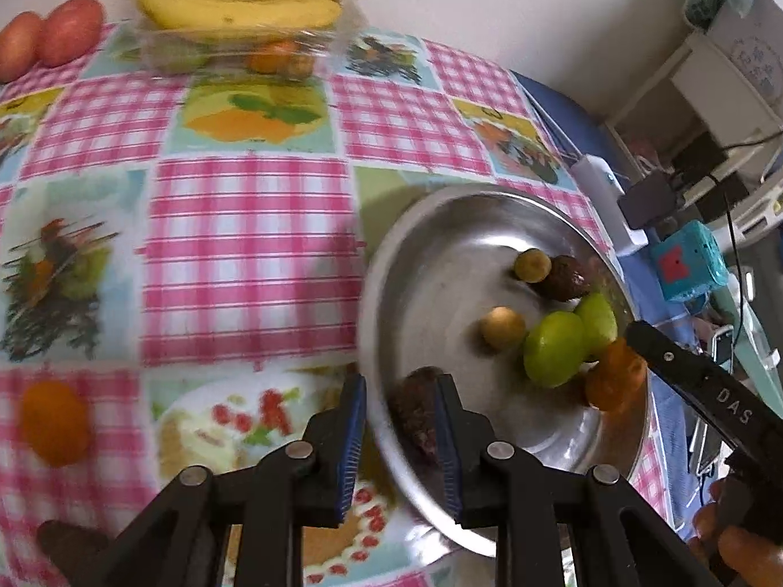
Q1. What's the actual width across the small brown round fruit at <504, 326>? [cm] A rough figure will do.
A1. Around 3 cm.

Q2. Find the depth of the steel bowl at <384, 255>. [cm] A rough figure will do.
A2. Around 17 cm.

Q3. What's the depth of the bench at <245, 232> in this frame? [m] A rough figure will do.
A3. Around 0.18 m.

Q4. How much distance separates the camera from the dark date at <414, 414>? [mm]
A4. Around 153 mm.

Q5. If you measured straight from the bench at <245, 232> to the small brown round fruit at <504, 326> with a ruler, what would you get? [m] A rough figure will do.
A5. Around 0.16 m.

